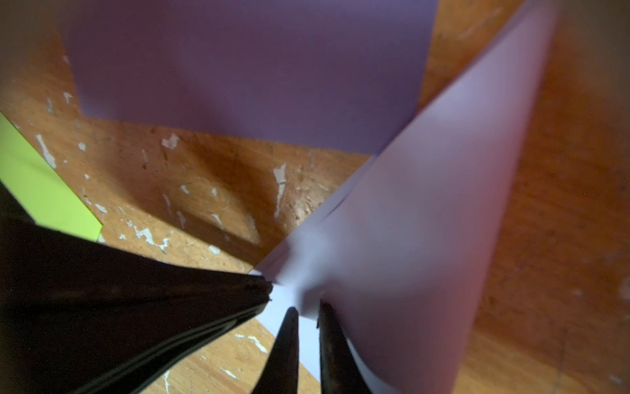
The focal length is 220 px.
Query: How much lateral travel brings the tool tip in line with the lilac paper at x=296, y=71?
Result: 4 mm to the left
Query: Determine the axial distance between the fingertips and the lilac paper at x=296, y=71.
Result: 15 mm
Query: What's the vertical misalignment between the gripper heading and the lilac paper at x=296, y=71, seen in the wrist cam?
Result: 89 mm up
